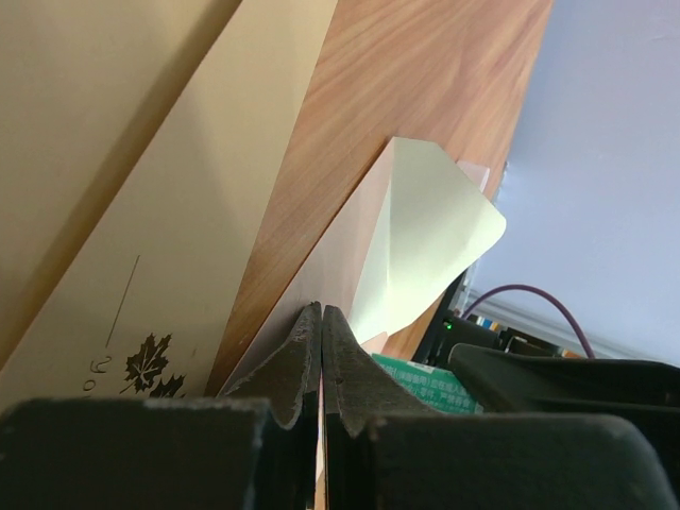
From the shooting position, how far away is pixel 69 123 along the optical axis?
0.053 meters

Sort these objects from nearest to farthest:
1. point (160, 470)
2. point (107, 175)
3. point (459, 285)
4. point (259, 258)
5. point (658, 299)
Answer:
point (160, 470)
point (107, 175)
point (259, 258)
point (459, 285)
point (658, 299)

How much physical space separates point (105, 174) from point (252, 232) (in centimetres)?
4.1

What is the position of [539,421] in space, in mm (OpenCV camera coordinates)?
(15, 12, 34)

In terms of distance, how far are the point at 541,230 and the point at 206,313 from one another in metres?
0.735

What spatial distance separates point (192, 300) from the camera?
0.087m

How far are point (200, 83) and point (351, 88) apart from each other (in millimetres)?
61

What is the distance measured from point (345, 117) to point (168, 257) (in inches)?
2.74

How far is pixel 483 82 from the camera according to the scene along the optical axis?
29.2 cm

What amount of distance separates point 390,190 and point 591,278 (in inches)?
27.15

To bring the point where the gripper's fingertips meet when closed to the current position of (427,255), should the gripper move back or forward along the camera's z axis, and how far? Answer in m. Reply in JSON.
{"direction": "forward", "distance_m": 0.076}

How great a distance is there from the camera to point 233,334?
11.0 cm

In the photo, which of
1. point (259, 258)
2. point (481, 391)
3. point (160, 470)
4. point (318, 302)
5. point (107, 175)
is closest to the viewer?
point (160, 470)

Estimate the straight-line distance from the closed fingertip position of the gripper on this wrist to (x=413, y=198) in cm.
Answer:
7.2

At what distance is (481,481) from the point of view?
3.1 cm

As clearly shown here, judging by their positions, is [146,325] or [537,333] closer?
[146,325]

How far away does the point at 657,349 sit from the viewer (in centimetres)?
77.5

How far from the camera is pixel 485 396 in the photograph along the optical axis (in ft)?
0.547

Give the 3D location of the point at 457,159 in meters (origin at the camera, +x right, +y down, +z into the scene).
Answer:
(0.075, -0.061, 0.299)

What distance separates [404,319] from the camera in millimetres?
255

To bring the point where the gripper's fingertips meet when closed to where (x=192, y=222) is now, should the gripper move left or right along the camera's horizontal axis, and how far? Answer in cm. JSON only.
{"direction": "left", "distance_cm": 2.0}

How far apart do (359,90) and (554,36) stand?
0.545 m

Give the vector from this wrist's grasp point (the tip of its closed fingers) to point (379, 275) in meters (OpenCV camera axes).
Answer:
(0.024, -0.009, 0.062)

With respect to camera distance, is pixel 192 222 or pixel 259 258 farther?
pixel 259 258

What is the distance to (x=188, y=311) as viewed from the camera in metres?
0.087

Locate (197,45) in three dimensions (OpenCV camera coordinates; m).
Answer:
(-0.021, -0.031, 0.066)

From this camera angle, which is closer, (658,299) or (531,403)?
(531,403)
